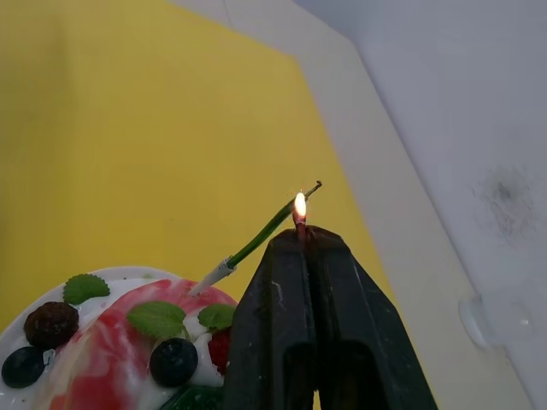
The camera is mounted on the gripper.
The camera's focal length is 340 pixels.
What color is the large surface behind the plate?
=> It is a plain, bright yellow surface.
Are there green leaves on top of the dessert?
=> Yes, there are.
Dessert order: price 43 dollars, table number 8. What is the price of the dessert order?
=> 43 dollars
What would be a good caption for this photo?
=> Gripper lighting a candle on a dessert
What's the depth of the burning match near (299, 213) in this frame? Roughly is fine.
=> 0.11 m
